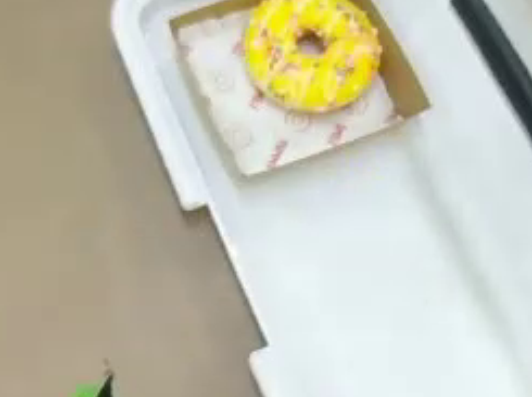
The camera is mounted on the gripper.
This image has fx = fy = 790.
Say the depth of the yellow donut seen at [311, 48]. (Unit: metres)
0.545 m
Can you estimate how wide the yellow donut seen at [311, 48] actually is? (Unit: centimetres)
9.4 cm
